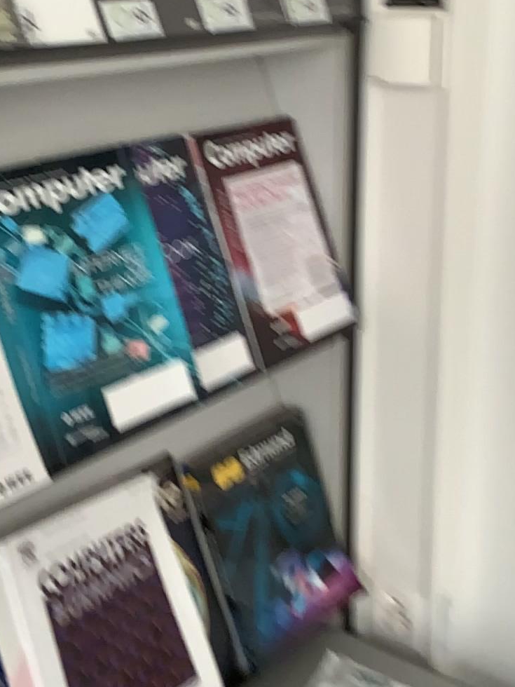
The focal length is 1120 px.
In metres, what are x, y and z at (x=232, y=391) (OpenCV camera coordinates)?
(-0.03, 0.05, 1.20)

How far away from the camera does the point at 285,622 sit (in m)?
1.37

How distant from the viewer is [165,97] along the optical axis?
47.0 inches

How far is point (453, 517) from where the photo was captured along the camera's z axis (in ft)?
4.64

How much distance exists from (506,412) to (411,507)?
194 millimetres

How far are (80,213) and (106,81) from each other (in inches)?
6.5

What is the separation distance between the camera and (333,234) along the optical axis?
1.35 m

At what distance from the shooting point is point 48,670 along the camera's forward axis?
3.63ft

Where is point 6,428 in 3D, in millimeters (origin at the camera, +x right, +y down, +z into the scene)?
(-211, 71, 953)

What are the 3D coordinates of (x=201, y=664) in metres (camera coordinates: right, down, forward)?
(-0.06, 0.34, 1.24)

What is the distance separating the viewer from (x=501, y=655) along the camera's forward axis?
58.7 inches

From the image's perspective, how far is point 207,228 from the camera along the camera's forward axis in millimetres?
1192

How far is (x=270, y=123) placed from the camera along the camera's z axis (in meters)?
1.30

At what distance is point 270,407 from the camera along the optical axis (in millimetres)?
1432
